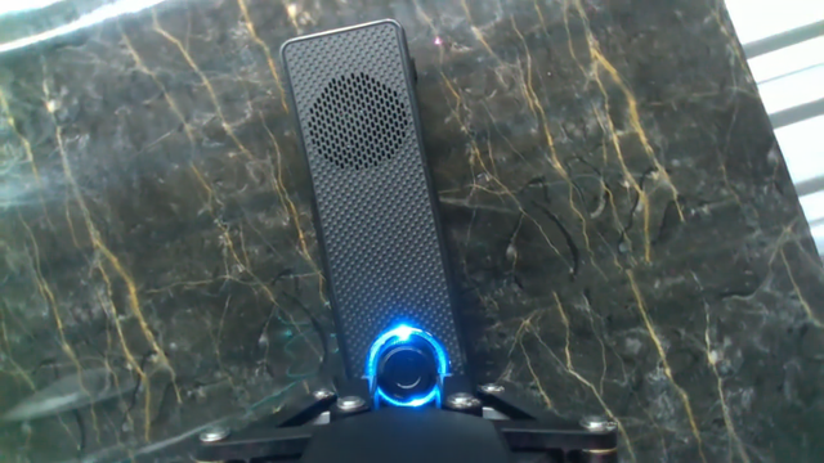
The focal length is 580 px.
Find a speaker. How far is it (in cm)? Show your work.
Pixel: (348, 64)
Edge pixels: (341, 30), (400, 325)
Size in the image = √((400 - 341)² + (325 - 30)²) = 301 px
Real size ≈ 12.0 cm
Distance = focal length × real size / size in the image = 580 × 12.0 / 301 = 23.1 cm
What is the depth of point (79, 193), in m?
0.327
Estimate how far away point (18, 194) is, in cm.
32.8
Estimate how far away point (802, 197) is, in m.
0.313
